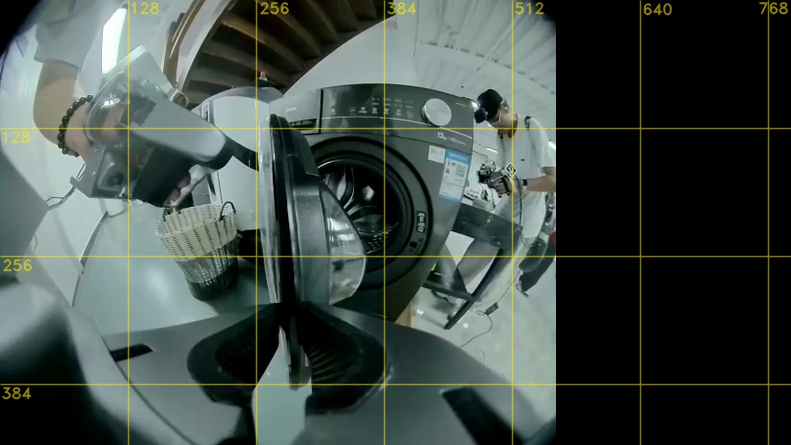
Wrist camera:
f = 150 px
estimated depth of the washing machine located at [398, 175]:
29.1cm
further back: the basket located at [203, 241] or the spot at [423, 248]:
the basket located at [203, 241]
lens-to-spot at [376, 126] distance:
27.7cm
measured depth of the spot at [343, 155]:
36.2cm
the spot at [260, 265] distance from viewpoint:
93.9cm
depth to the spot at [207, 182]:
89.1cm
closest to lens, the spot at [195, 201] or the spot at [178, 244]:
the spot at [178, 244]
